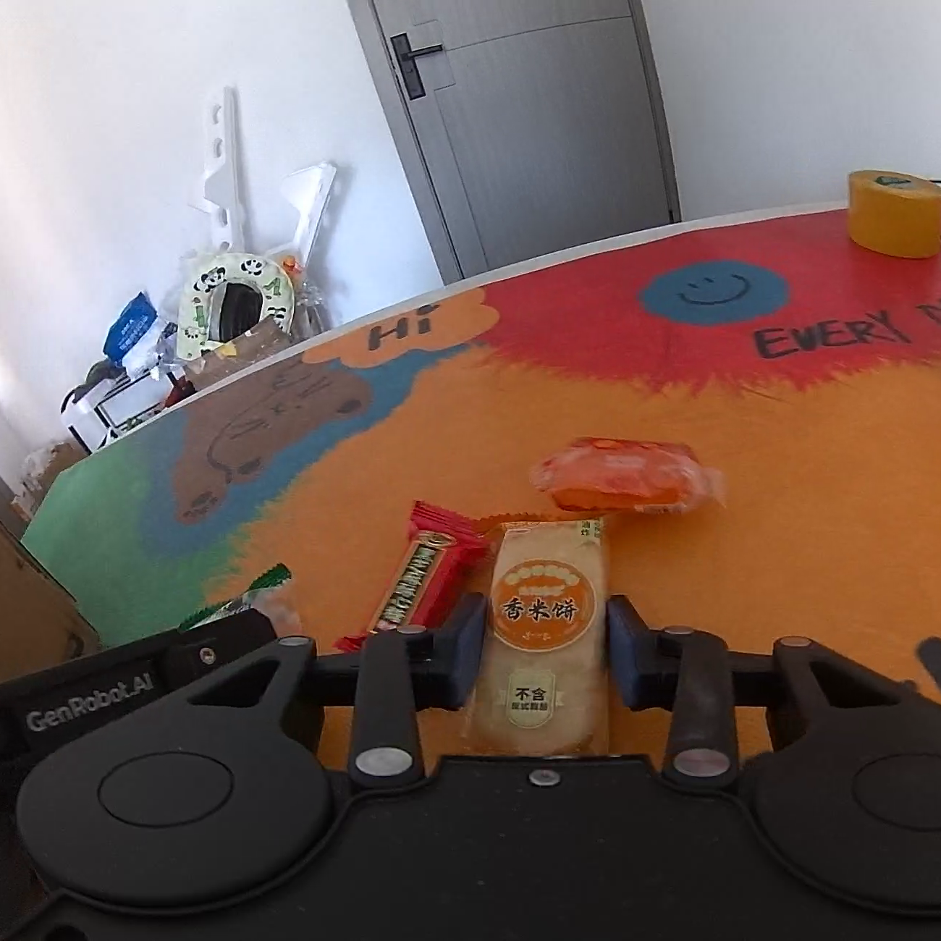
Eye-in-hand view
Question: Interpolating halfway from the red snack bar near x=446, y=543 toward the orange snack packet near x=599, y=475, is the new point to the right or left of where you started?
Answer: Right

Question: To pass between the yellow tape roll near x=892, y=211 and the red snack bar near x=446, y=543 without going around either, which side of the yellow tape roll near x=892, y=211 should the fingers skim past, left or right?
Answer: Left

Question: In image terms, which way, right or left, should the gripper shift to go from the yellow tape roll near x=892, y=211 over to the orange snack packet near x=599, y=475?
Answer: Left

